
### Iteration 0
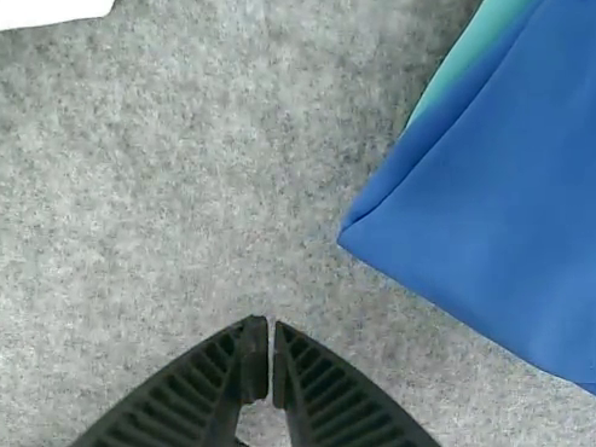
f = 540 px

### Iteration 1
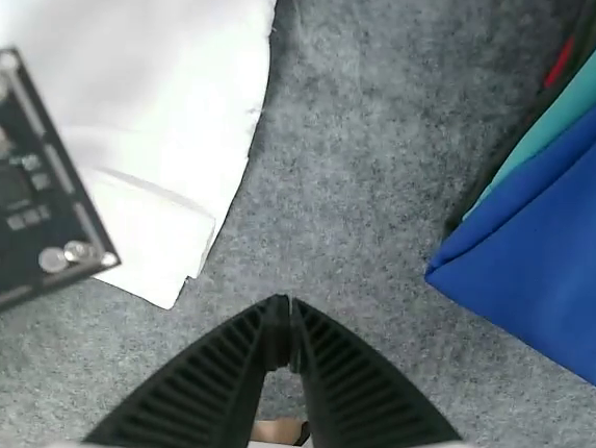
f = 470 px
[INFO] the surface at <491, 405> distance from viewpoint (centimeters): 25.9
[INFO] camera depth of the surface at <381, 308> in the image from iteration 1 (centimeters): 23.8
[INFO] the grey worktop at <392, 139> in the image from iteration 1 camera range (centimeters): 20.5
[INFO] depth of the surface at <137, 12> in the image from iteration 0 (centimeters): 20.8
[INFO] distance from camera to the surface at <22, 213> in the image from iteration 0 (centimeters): 23.0
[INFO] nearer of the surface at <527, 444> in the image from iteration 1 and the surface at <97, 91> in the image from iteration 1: surface at <97, 91> in the image from iteration 1
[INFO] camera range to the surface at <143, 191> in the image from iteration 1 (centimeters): 22.2
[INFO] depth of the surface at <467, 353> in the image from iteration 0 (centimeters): 25.1
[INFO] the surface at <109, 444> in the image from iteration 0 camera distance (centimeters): 8.7
